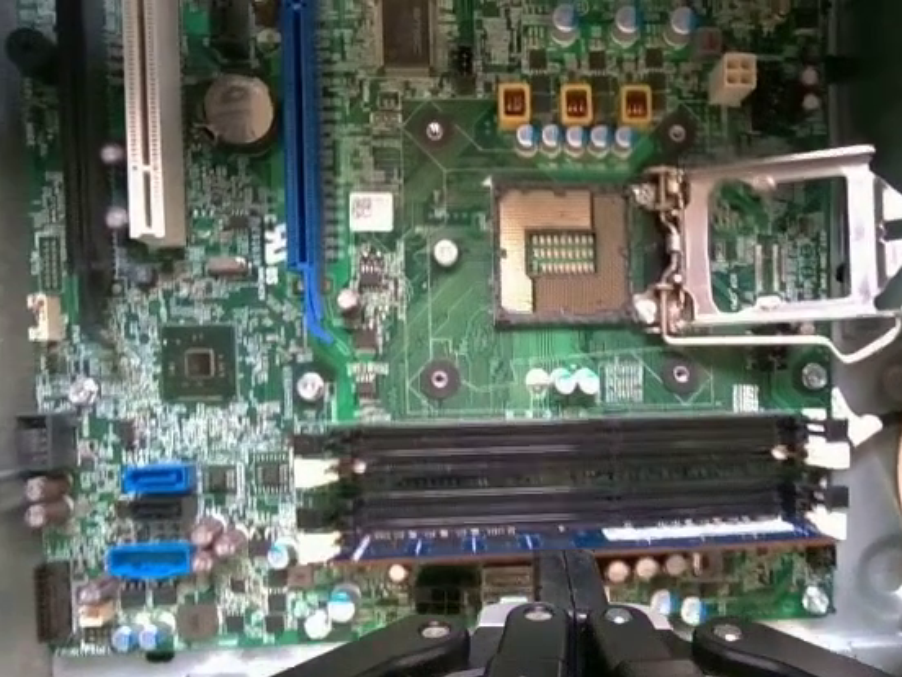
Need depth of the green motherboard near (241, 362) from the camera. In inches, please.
It's about 8 inches away.

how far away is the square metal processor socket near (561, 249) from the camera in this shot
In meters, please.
0.20 meters or so.

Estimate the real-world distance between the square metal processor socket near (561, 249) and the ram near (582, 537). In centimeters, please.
The distance is about 9 centimeters.

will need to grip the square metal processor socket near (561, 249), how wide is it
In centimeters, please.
Roughly 4 centimeters.

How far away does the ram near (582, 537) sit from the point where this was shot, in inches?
The ram near (582, 537) sits about 7 inches away.

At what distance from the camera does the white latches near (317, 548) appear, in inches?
Looks like 7 inches.

